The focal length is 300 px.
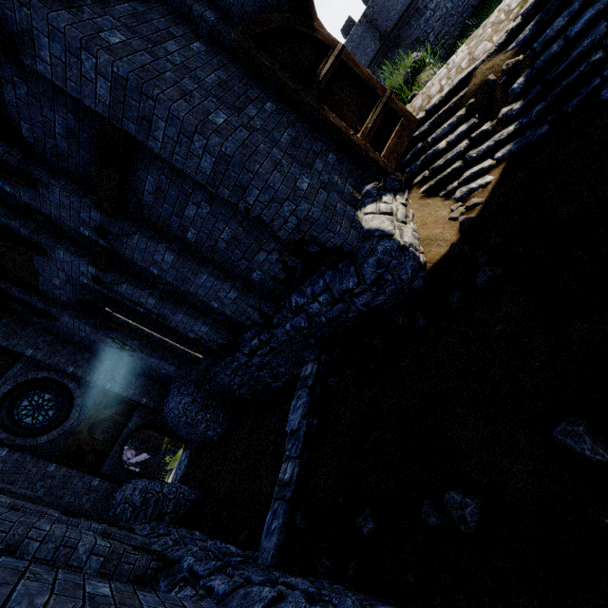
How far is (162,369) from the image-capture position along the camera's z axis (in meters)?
11.3

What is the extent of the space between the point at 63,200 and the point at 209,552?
6505mm

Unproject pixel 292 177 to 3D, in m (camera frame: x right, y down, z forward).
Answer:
(-0.18, -1.95, 4.67)

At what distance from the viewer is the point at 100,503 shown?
10.7 m

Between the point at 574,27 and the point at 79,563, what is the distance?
955 centimetres

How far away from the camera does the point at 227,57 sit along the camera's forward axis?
5711 millimetres

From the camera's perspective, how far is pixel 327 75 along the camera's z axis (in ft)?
17.7

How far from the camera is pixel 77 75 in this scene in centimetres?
390

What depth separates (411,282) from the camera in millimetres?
4781

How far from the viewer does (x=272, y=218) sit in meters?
4.86

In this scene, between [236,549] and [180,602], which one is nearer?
[180,602]

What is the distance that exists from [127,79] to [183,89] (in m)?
0.68

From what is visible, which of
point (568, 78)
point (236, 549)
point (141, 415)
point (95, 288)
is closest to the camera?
point (568, 78)

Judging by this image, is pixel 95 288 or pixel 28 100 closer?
pixel 28 100

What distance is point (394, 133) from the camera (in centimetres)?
589

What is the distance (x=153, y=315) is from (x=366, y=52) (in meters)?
29.0

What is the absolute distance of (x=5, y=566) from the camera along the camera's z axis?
194 cm

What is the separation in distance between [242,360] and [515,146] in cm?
762

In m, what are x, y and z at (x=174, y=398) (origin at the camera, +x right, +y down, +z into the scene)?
(-4.87, 3.55, 11.41)

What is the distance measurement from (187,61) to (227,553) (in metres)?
7.66

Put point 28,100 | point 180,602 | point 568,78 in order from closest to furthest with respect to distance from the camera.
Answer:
point 180,602, point 568,78, point 28,100

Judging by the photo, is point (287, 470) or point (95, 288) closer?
point (287, 470)

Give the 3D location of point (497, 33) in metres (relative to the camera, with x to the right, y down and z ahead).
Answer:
(3.43, -4.80, 5.39)
